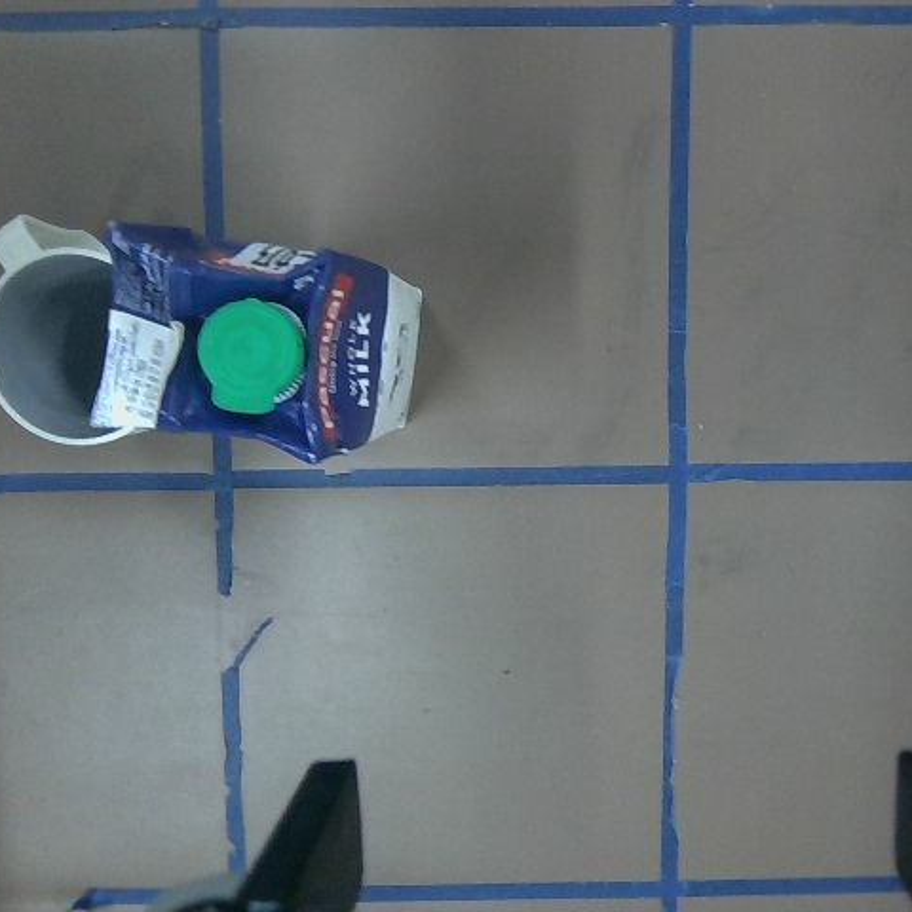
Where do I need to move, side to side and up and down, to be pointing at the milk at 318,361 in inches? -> left 3.8; up 2.9
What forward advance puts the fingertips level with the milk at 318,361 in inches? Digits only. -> 6.4
